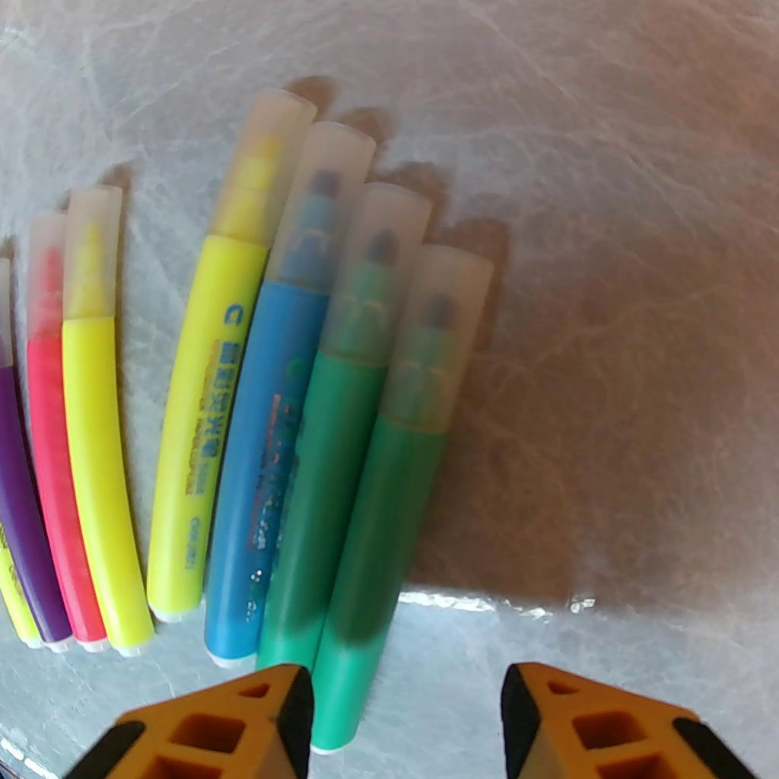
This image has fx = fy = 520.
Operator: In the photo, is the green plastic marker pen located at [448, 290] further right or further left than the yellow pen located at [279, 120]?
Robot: right
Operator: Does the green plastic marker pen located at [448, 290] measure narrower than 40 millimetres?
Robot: Yes
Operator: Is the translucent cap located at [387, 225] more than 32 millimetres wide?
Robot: No
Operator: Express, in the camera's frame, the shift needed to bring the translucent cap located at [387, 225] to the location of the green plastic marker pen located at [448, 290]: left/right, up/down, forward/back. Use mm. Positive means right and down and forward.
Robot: (13, 15, 0)
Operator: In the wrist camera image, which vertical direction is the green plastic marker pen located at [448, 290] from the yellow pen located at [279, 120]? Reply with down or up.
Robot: down
